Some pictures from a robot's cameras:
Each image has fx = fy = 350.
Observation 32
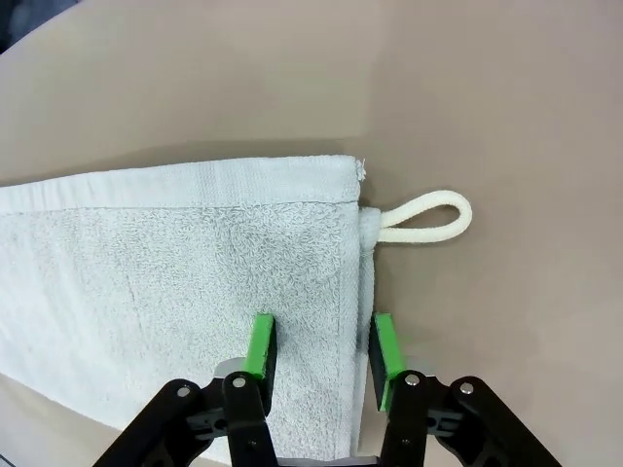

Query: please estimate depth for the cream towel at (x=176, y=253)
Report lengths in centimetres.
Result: Approx. 15.1 centimetres
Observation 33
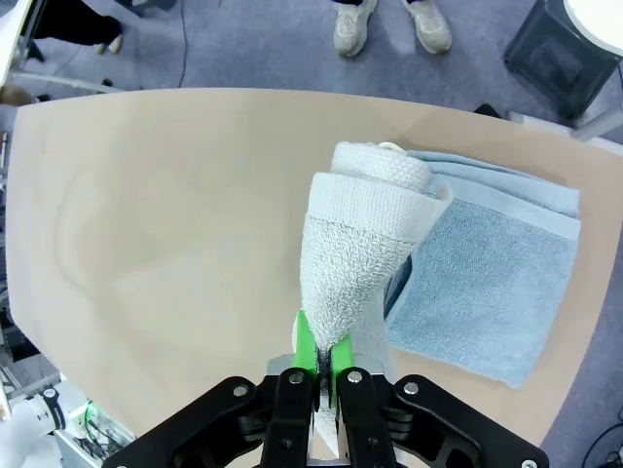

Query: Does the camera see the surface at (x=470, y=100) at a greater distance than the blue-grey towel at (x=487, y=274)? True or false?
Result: True
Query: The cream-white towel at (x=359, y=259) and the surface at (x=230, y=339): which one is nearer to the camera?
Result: The cream-white towel at (x=359, y=259)
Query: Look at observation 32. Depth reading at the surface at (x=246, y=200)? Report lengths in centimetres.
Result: Approx. 13.6 centimetres
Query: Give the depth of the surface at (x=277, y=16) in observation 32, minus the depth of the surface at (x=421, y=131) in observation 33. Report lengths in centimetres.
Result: -19.7 centimetres
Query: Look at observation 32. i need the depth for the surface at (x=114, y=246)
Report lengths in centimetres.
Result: Approx. 15.8 centimetres
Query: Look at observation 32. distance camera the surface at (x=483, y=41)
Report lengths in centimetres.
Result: Approx. 11.0 centimetres
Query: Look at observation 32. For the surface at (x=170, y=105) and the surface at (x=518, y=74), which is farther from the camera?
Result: The surface at (x=170, y=105)
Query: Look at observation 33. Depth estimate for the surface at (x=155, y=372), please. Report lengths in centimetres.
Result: Approx. 48.7 centimetres
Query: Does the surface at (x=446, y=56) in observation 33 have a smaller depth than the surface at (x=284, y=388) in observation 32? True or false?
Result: False
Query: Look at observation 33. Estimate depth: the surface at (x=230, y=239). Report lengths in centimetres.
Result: Approx. 40.6 centimetres
